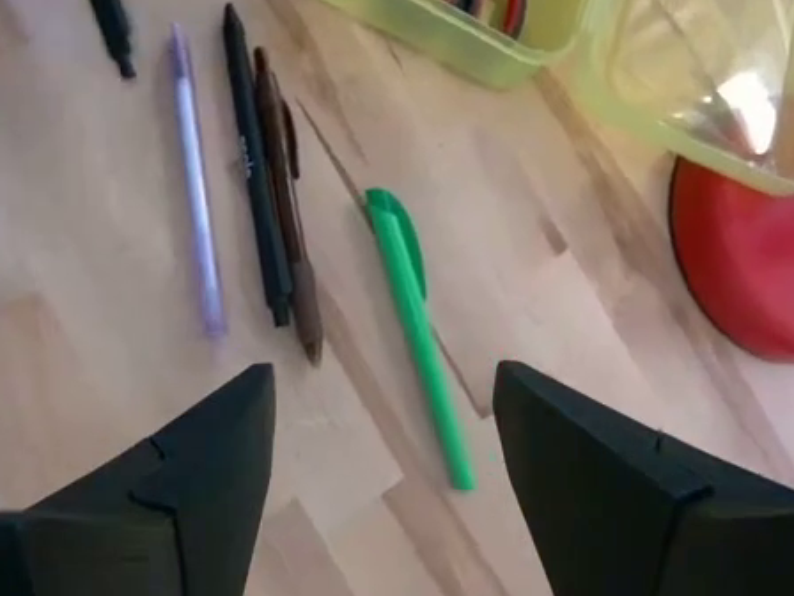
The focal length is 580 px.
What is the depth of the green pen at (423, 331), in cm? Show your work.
Actual size ≈ 13.9 cm
Edge pixels: (382, 190), (471, 489)
Size in pixels = sqrt((471 - 382)^2 + (489 - 190)^2) = 312 px
Depth = focal length * actual size / size in pixels = 580 * 13.9 / 312 = 25.8 cm
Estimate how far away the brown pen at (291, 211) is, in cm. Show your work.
Actual size ≈ 14.1 cm
Edge pixels: (264, 52), (318, 364)
Size in pixels = sqrt((318 - 264)^2 + (364 - 52)^2) = 317 px
Depth = focal length * actual size / size in pixels = 580 * 14.1 / 317 = 25.8 cm
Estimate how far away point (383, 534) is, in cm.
24.3
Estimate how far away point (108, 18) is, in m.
0.242
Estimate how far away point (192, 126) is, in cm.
24.6
